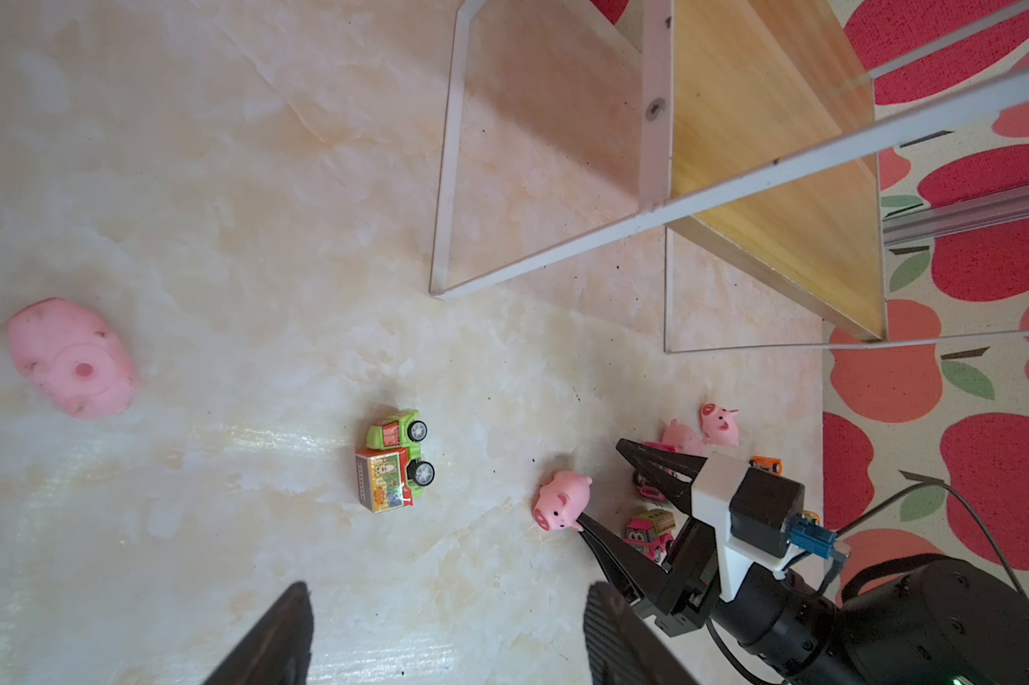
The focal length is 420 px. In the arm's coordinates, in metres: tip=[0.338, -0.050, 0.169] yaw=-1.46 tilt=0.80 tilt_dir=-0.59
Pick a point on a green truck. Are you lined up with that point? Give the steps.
Green truck: at (397, 468)
Where the gripper would land, going straight down: (289, 491)
Error right in the image ≈ 0.049 m
Error up in the image ≈ 0.011 m
Image right, in the arm's axes = (cos(yaw), sin(yaw)) = (cos(-1.46), sin(-1.46)) = (0.111, -0.994)
Image up, in the arm's axes = (-sin(yaw), cos(yaw)) = (0.994, 0.111)
Move = error right × image right + error up × image up = 0.049 × (0.111, -0.994) + 0.011 × (0.994, 0.111) = (0.016, -0.047) m
Target = tip + move = (0.338, -0.050) + (0.016, -0.047) = (0.354, -0.097) m
Length of the move = √(0.016² + (-0.047)²) = 0.050 m
Lined up (within 0.02 m)? 0.050 ≥ 0.02, so no
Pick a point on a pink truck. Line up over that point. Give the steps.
Pink truck: at (649, 534)
Where the gripper would land, going straight down: (289, 491)
Error right in the image ≈ 0.292 m
Error up in the image ≈ -0.059 m
Image right, in the arm's axes = (cos(yaw), sin(yaw)) = (cos(-1.46), sin(-1.46)) = (0.111, -0.994)
Image up, in the arm's axes = (-sin(yaw), cos(yaw)) = (0.994, 0.111)
Move = error right × image right + error up × image up = 0.292 × (0.111, -0.994) + (-0.059) × (0.994, 0.111) = (-0.026, -0.297) m
Target = tip + move = (0.338, -0.050) + (-0.026, -0.297) = (0.312, -0.347) m
Length of the move = √((-0.026)² + (-0.297)²) = 0.298 m
Lined up already (within 0.02 m)? 0.298 ≥ 0.02, so no
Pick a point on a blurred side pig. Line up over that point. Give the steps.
Blurred side pig: at (72, 359)
Where the gripper would land, going straight down: (289, 491)
Error right in the image ≈ -0.088 m
Error up in the image ≈ 0.058 m
Image right, in the arm's axes = (cos(yaw), sin(yaw)) = (cos(-1.46), sin(-1.46)) = (0.111, -0.994)
Image up, in the arm's axes = (-sin(yaw), cos(yaw)) = (0.994, 0.111)
Move = error right × image right + error up × image up = -0.088 × (0.111, -0.994) + 0.058 × (0.994, 0.111) = (0.048, 0.094) m
Target = tip + move = (0.338, -0.050) + (0.048, 0.094) = (0.386, 0.044) m
Length of the move = √(0.048² + 0.094²) = 0.106 m
Lined up already (within 0.02 m)? 0.106 ≥ 0.02, so no
